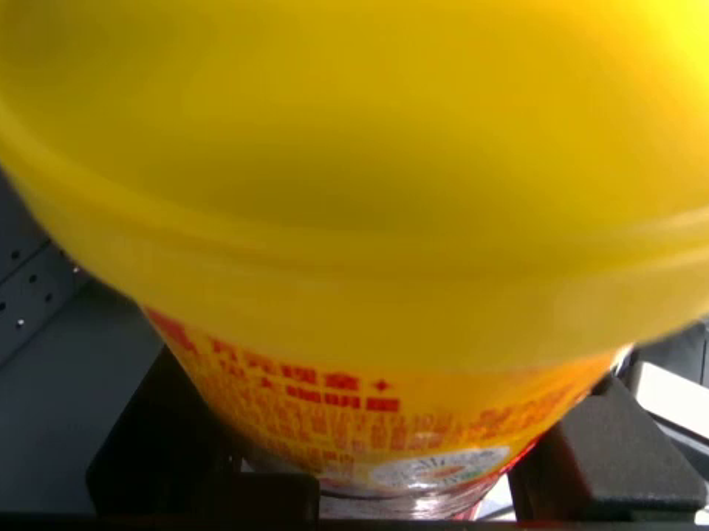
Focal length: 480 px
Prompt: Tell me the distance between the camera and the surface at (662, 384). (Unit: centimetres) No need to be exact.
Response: 45 cm

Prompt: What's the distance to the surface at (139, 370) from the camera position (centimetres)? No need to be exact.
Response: 31 cm

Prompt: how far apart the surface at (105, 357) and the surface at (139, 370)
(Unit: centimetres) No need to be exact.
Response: 3 cm

